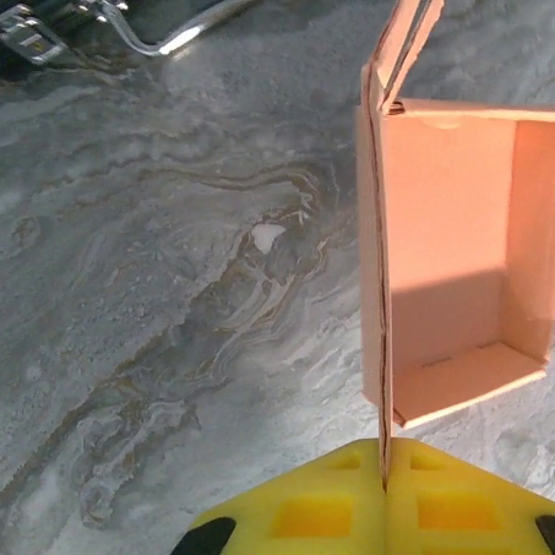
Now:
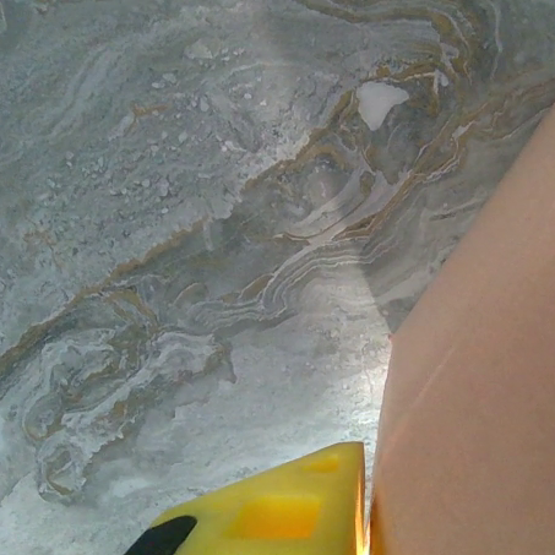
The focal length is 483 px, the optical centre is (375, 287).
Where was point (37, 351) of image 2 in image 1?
[74, 426]
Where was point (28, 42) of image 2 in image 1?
[54, 238]
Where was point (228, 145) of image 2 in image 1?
[177, 278]
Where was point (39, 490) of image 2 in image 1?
[83, 521]
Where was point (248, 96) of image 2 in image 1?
[185, 246]
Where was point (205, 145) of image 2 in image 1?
[163, 280]
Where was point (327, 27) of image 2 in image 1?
[228, 197]
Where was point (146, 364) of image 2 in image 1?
[142, 425]
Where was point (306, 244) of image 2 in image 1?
[234, 332]
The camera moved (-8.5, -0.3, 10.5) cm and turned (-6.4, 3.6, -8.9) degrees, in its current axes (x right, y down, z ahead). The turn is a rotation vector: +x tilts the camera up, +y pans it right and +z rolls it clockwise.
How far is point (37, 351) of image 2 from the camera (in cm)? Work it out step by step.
In image 1: (74, 426)
Lens distortion: too large to triangulate
Depth ≈ 20.4 cm
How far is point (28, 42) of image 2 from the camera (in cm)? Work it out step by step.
In image 1: (54, 238)
Lens distortion: small
With the camera's turn undone = (54, 238) rotated by (6.4, -3.6, 8.9) degrees = (17, 124)
Shift in y = 124 - 42 = 82 px
Pixels from centre = 124 - 287 = -163 px
Depth = (focal length * move down - pixels from centre * move ahead) / shift = (483 * (-0.3) - (-163) * 10.5) / 82 = (-144.9 - (-1711.5)) / 82 = 1566.6 / 82 = 19.1 cm
